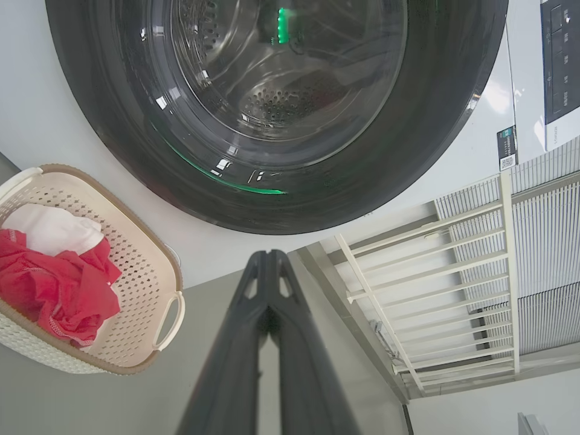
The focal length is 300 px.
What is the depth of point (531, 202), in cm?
144.9
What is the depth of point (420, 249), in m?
1.608
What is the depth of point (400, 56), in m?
0.332
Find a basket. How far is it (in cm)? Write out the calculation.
Position in the image: (51, 185)
Endpoints: (18, 351), (125, 205)
Size in the image = √((125 − 18)² + (351 − 205)²) = 181 px
Real size ≈ 24.0 cm
Distance = focal length × real size ÷ size in the image = 300 × 24.0 ÷ 181 = 39.8 cm
